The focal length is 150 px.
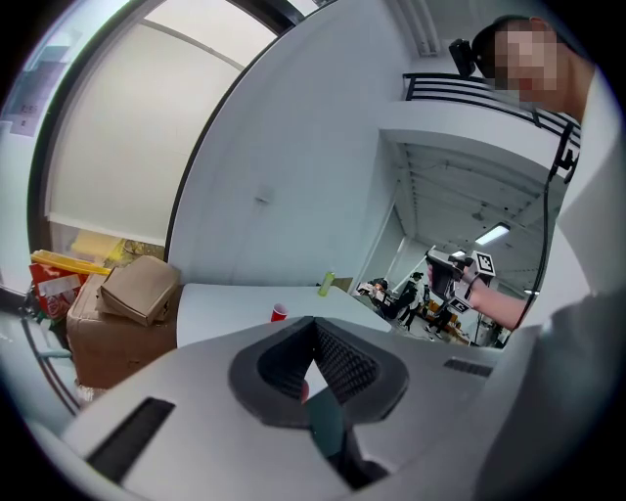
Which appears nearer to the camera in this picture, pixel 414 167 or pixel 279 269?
pixel 279 269

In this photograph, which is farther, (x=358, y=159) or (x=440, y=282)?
(x=358, y=159)

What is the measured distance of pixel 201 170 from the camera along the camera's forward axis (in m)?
0.463

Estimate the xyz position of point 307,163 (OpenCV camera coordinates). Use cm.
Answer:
(-2.7, -51.6, 81.8)

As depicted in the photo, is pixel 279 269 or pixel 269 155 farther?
pixel 279 269

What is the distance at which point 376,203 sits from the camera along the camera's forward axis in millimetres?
1749

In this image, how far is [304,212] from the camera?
967 mm

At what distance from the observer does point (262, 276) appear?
0.919 m

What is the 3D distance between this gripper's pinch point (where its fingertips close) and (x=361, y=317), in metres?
0.957

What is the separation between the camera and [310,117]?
684 mm

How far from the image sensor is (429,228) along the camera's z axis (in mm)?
4019

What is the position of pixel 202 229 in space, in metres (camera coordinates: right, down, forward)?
(-0.481, -0.087, 0.562)

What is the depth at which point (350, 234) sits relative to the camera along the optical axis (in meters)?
1.547

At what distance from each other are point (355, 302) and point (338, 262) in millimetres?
566

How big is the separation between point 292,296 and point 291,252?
0.310 m

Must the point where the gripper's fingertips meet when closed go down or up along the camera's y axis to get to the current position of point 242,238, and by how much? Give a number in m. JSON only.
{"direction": "up", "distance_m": 0.111}

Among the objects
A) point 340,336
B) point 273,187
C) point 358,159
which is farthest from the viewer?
point 358,159

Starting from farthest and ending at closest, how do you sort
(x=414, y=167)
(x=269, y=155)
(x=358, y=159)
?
(x=414, y=167) → (x=358, y=159) → (x=269, y=155)

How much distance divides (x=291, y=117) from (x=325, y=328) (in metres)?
0.916

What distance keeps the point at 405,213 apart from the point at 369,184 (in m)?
2.832

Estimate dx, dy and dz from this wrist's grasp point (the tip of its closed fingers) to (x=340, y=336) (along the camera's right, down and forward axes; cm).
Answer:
(1.0, 0.0, -2.9)

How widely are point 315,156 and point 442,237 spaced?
5660 mm

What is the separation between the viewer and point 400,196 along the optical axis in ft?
8.921

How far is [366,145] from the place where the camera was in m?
1.149

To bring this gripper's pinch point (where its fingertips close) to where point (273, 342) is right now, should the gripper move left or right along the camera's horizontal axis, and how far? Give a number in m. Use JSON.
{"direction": "left", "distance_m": 0.029}

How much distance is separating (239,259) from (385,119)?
1889 mm

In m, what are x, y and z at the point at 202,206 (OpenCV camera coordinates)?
(-0.459, -0.178, 0.526)
